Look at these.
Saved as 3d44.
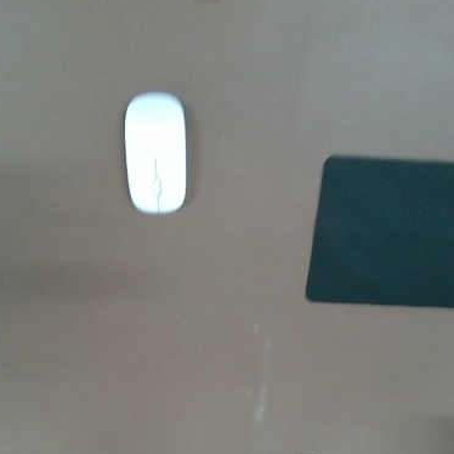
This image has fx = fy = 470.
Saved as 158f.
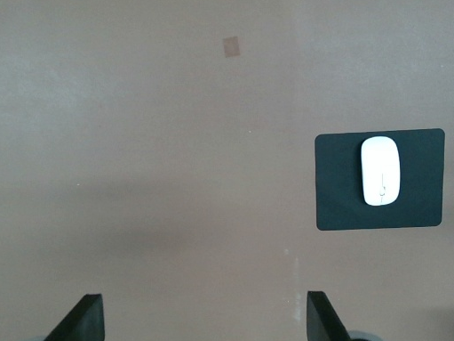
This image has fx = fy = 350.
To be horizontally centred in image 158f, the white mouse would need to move left.
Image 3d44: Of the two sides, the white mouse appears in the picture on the left.
